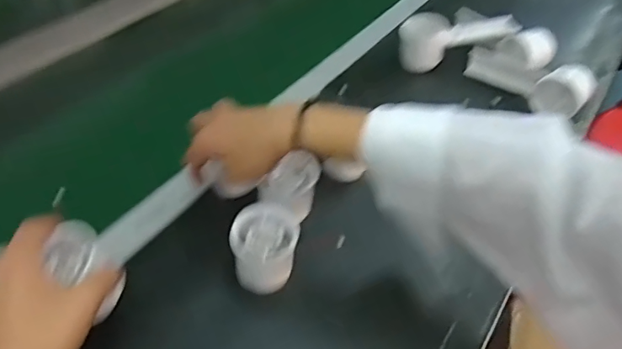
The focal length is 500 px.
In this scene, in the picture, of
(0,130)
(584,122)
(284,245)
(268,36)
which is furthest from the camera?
(268,36)

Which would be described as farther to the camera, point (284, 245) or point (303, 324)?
point (303, 324)

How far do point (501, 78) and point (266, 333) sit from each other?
47.0cm

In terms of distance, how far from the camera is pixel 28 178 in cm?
82.7

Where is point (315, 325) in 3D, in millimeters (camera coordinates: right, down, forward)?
(4, 152, 496)

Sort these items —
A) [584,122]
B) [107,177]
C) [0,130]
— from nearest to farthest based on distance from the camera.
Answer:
[584,122]
[0,130]
[107,177]

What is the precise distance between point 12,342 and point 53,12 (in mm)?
728

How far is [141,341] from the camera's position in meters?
0.436

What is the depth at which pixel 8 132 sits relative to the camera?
78.3cm

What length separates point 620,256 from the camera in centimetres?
26.5

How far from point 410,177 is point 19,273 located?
0.867ft

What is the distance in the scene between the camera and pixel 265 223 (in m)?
0.442

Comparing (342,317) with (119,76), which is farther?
(119,76)

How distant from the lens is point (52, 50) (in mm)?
827

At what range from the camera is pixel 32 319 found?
29.8cm

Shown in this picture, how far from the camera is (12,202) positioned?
0.814 metres

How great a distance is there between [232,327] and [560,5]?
4.077 ft

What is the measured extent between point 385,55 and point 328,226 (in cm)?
32.8

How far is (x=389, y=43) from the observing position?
2.377ft

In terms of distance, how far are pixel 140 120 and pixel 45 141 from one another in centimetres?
20.1

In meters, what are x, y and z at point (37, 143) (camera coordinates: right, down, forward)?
(-0.460, -0.052, 0.827)

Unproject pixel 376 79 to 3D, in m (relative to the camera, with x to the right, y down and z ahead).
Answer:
(0.094, -0.136, 0.719)

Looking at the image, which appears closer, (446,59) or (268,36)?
(446,59)
